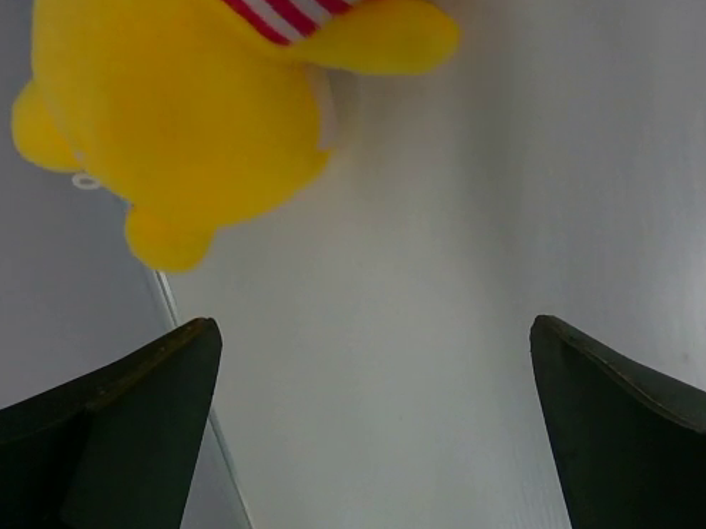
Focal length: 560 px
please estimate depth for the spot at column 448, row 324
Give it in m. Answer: 0.250 m
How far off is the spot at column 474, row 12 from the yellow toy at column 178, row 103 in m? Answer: 0.108 m
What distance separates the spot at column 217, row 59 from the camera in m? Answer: 0.169 m
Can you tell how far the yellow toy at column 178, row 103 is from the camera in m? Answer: 0.174 m
